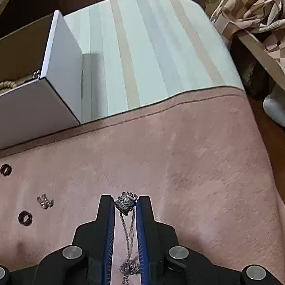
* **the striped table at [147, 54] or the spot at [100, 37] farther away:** spot at [100, 37]
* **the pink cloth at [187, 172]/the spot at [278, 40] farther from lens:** spot at [278, 40]
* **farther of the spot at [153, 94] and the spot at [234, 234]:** spot at [153, 94]
